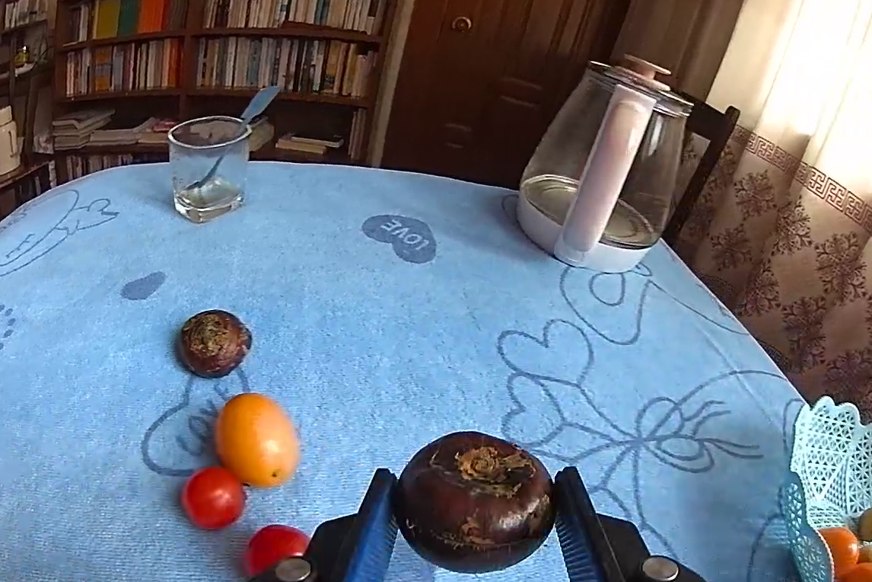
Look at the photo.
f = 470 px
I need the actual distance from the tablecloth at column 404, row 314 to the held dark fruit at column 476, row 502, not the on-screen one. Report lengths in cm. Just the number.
21.5

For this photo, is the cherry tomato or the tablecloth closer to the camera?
cherry tomato

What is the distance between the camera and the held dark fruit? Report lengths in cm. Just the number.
10.3

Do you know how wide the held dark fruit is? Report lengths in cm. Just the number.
3.8

